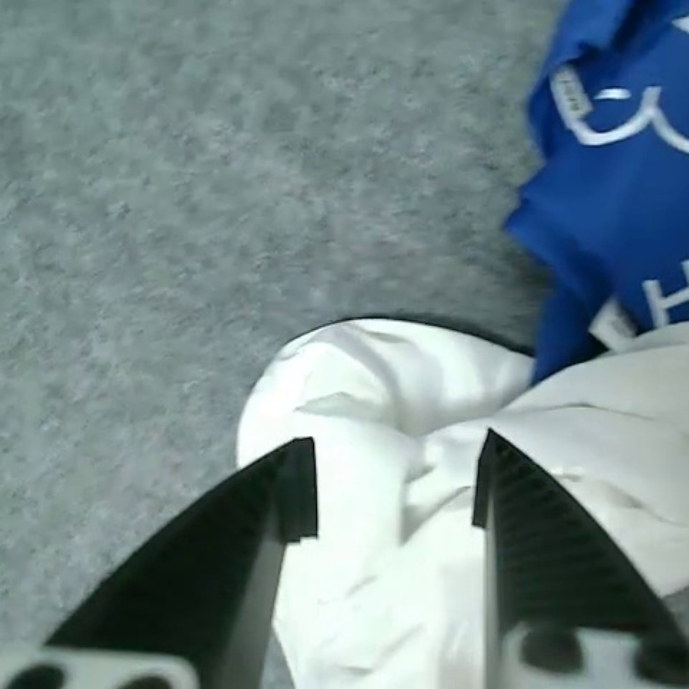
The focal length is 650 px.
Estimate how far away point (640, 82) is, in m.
0.19
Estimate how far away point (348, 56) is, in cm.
24.6
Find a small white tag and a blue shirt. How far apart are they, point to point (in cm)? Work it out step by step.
Small white tag: pixel (612, 329), depth ≈ 20.4 cm
Blue shirt: pixel (669, 200), depth ≈ 19.0 cm
Offset across the image ≈ 3.9 cm
Depth offset = 20.4 − 19.0 = 1.4 cm
Distance = √(offset across the image² + depth offset²) = √(3.9² + 1.4²) = 4.1 cm
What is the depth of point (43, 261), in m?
0.26
